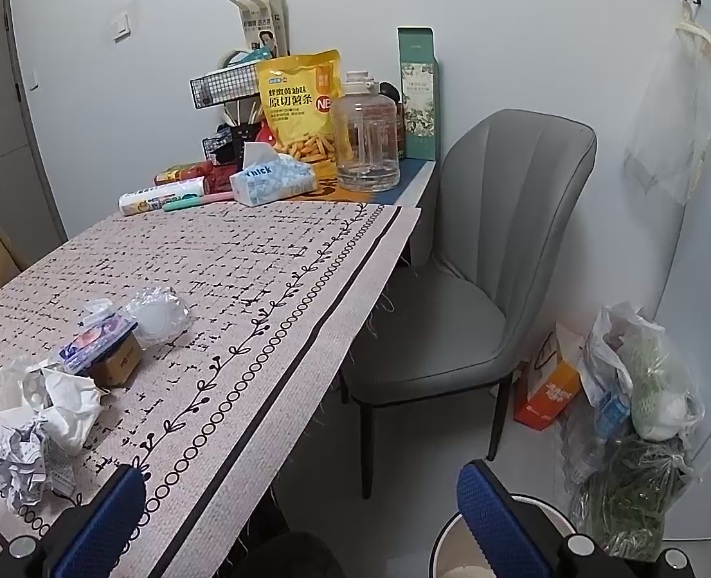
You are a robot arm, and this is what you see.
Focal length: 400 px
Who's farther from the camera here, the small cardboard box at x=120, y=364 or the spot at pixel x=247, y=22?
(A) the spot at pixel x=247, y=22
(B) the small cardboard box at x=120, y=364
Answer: A
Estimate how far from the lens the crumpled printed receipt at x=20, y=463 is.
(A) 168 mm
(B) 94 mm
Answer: A
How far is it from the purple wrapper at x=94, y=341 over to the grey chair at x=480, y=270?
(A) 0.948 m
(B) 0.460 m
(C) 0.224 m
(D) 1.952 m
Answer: A
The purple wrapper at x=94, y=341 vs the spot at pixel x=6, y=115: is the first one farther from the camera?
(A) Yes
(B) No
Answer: B
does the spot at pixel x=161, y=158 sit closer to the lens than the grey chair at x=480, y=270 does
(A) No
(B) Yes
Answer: A
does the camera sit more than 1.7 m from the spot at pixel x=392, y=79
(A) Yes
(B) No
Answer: B
